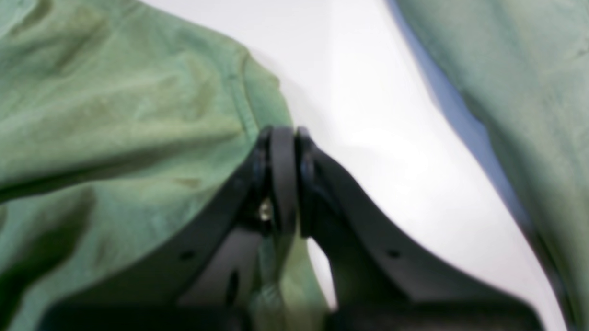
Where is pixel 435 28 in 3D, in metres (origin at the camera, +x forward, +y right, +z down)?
(0.167, 0.090, -0.088)

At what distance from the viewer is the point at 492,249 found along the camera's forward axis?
0.485 feet

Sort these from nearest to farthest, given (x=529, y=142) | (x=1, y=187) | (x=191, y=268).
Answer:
(x=191, y=268) < (x=1, y=187) < (x=529, y=142)

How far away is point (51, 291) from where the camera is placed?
4.31 inches

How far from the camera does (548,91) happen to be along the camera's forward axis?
170 mm

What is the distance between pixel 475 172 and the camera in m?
0.156

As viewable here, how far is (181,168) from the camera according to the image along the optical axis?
12.6 cm

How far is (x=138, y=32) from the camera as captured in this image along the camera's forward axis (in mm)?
139

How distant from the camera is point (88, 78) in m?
0.131

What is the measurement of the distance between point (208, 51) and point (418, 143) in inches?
5.08

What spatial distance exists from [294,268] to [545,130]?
0.574 ft

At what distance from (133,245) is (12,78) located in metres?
0.103

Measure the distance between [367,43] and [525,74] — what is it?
0.106m

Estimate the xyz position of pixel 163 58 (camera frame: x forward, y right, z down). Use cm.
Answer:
(13.8, -6.9, -5.7)

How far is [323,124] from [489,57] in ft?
0.389

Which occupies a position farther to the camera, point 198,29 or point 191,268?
point 198,29

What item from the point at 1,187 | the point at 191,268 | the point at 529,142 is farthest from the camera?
the point at 529,142

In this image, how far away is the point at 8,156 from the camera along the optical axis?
11.4 cm

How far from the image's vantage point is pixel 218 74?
137 millimetres

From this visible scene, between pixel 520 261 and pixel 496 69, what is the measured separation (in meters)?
0.118

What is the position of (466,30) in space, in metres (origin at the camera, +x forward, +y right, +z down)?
(0.168, 0.111, -0.087)

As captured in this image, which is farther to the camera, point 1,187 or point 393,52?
point 393,52
